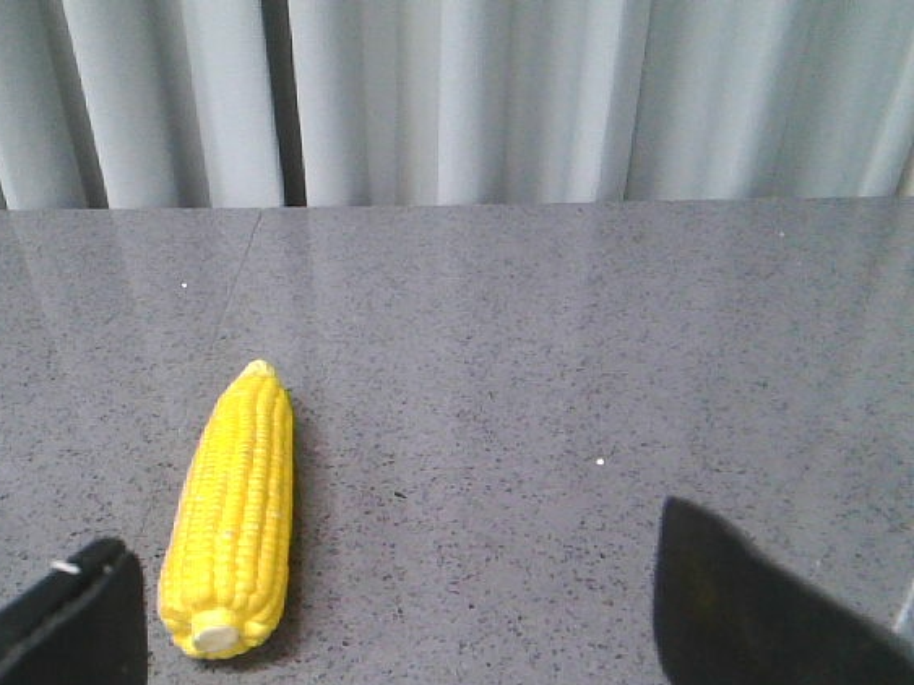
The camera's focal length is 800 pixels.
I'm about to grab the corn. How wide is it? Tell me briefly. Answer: About 4.7 cm, judging by the image.
